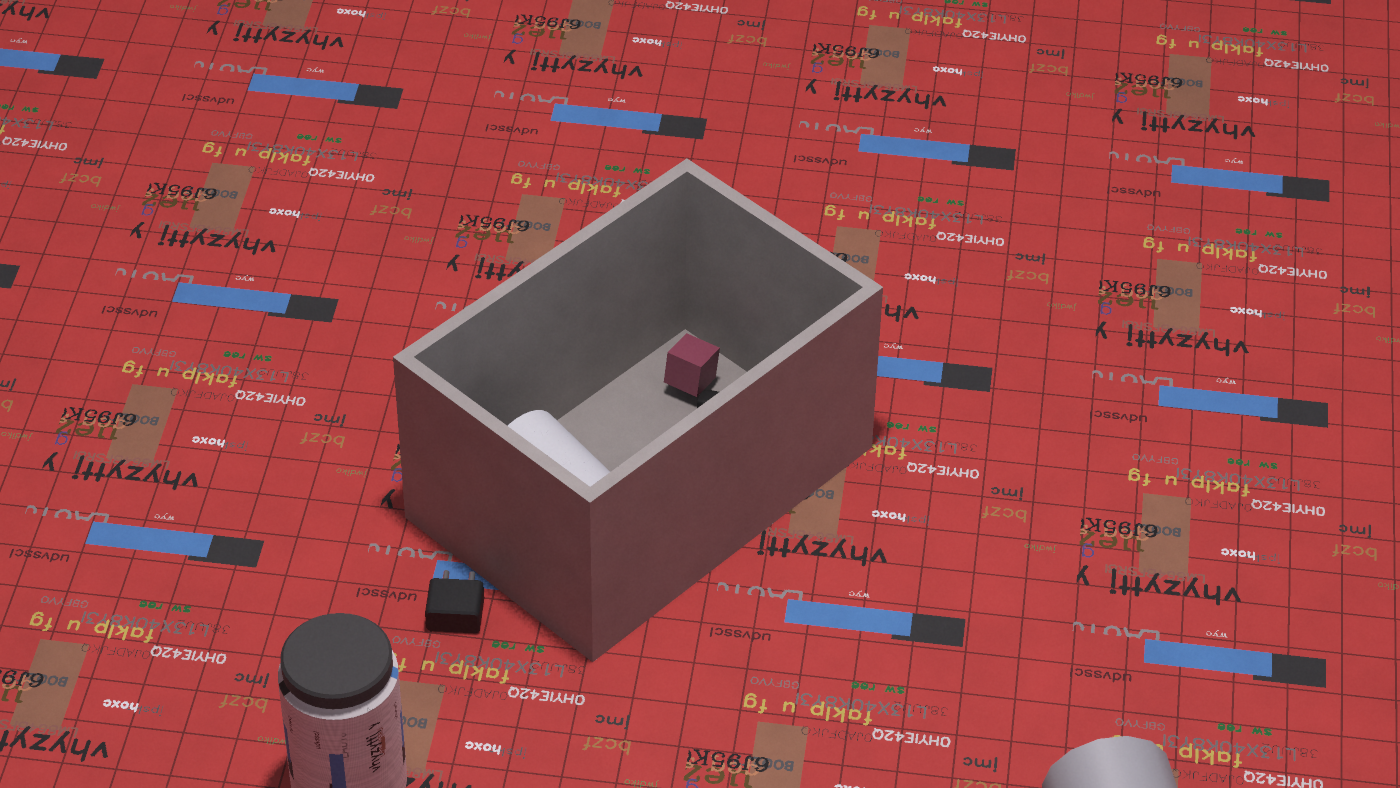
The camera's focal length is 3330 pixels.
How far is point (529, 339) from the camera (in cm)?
247.1
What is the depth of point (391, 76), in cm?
284.7
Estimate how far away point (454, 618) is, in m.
2.400
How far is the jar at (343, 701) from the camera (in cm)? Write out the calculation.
Physical span ≈ 8.0 cm
Edge pixels: (281, 707), (400, 697)
Span in the image = √((400 − 281)² + (707 − 697)²) = 119 px
Depth = focal length × physical span ÷ span in the image = 3330 × 8.0 ÷ 119 = 223.9 cm
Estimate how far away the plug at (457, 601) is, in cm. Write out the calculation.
Physical span ≈ 4.0 cm
Edge pixels: (427, 600), (483, 602)
Span in the image = √((483 − 427)² + (602 − 600)²) = 56 px
Depth = focal length × physical span ÷ span in the image = 3330 × 4.0 ÷ 56 = 237.9 cm
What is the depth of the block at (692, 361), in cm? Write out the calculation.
Physical span ≈ 4.2 cm
Edge pixels: (680, 389), (702, 340)
Span in the image = √((702 − 680)² + (389 − 340)²) = 54 px
Depth = focal length × physical span ÷ span in the image = 3330 × 4.2 ÷ 54 = 259.0 cm
